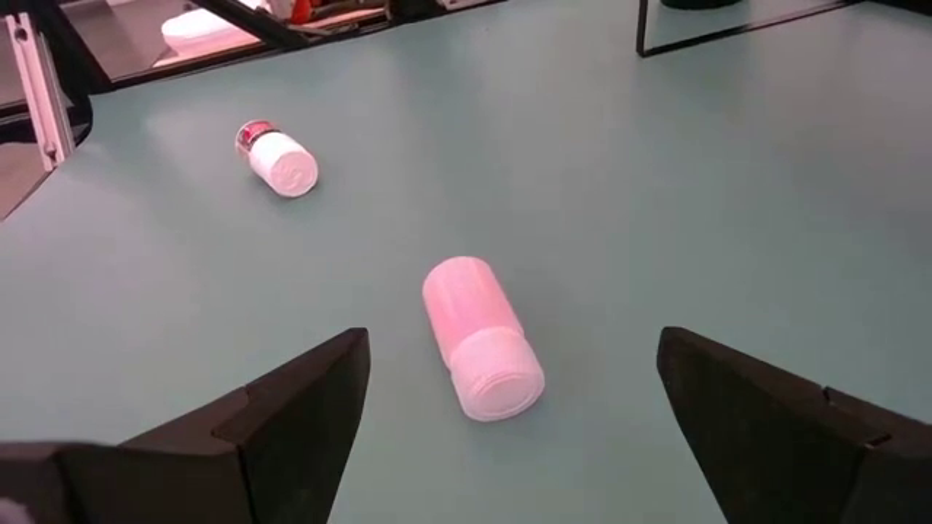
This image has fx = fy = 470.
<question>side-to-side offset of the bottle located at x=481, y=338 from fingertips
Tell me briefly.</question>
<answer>For the bottle located at x=481, y=338: 0.6 centimetres to the left.</answer>
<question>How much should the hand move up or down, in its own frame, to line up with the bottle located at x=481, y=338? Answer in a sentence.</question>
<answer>In the gripper's frame, the vertical correction needed to align with the bottle located at x=481, y=338 is 3.0 centimetres down.</answer>
